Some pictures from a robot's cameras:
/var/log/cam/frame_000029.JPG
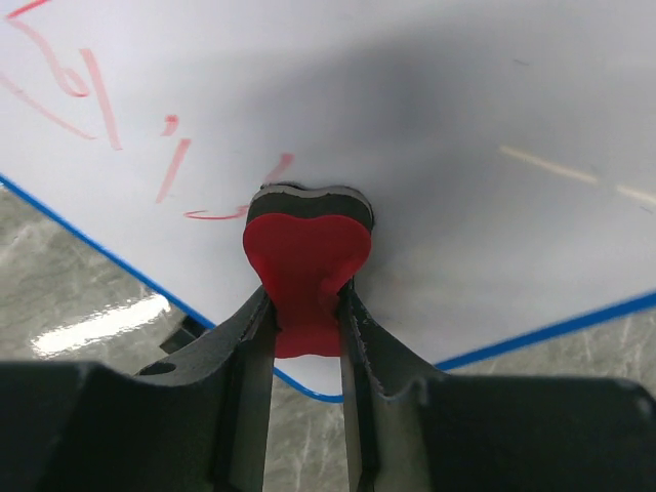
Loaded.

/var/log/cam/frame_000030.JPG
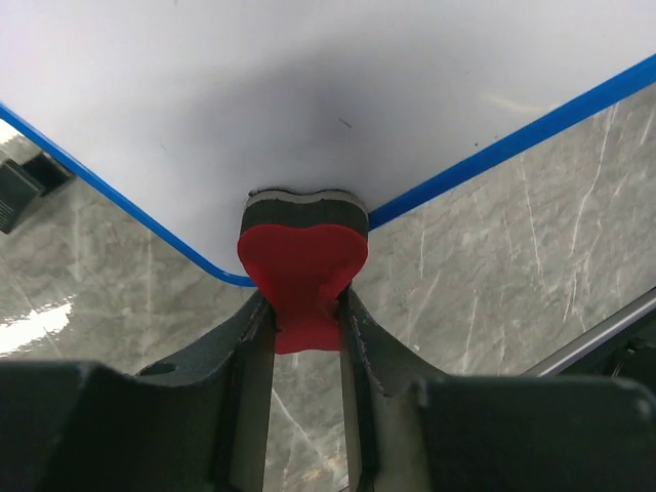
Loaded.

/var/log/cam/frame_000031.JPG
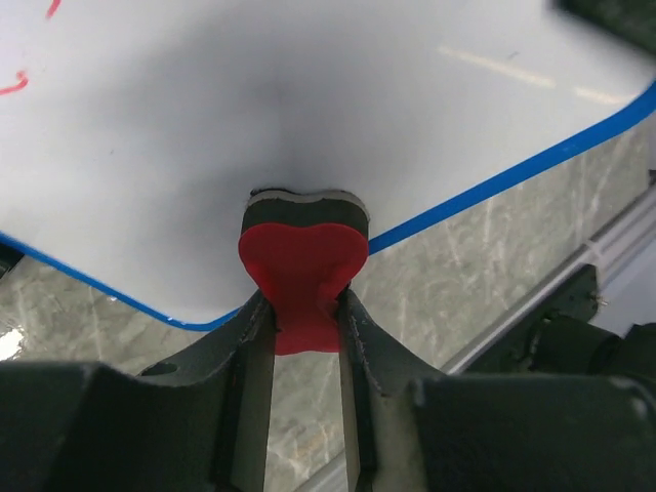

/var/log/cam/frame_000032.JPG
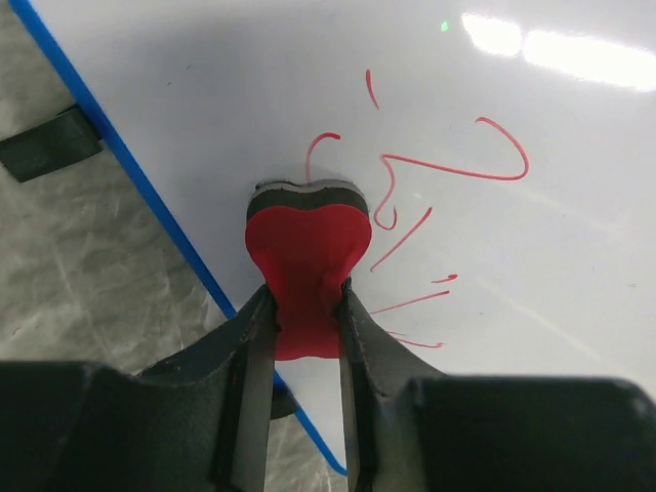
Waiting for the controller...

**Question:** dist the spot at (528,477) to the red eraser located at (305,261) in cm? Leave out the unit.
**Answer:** 10.1

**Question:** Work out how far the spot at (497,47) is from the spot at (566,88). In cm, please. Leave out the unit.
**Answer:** 2.5

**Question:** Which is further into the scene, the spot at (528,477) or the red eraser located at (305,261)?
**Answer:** red eraser located at (305,261)

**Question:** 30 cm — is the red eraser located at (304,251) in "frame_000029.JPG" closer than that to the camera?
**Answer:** yes

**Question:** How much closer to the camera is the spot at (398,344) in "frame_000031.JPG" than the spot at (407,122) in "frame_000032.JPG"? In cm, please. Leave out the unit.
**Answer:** 3.3

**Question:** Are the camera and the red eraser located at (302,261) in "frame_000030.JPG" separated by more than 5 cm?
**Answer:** yes

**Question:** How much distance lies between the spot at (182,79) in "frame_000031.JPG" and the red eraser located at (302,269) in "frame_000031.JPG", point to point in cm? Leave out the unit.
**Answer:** 6.2

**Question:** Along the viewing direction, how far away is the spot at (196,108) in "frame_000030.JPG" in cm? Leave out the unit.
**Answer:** 11.2

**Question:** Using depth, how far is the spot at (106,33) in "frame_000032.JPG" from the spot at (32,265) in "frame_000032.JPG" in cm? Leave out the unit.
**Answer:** 8.8

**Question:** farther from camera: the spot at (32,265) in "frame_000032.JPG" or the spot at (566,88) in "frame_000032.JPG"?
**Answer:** spot at (32,265) in "frame_000032.JPG"

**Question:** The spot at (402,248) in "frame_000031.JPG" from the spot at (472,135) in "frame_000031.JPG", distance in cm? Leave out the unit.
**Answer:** 19.9

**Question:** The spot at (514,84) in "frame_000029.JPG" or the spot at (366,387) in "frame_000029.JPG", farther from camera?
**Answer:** spot at (514,84) in "frame_000029.JPG"

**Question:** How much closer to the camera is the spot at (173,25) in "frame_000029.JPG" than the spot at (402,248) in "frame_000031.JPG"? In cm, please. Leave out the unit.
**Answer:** 18.9

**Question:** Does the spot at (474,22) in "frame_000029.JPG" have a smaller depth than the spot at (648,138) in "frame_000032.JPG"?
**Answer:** yes

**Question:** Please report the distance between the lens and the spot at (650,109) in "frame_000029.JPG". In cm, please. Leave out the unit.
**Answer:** 9.9

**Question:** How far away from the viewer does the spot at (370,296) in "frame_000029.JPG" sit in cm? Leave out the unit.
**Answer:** 15.8

